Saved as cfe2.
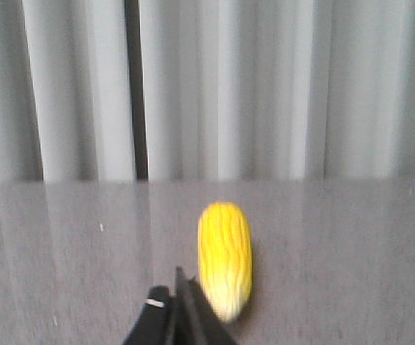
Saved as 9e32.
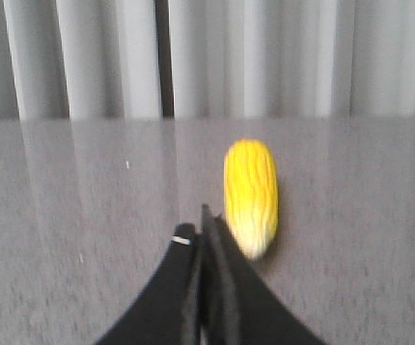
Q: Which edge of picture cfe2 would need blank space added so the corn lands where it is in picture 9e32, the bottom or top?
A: bottom
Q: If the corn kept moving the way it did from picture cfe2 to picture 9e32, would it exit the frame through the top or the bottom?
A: the top
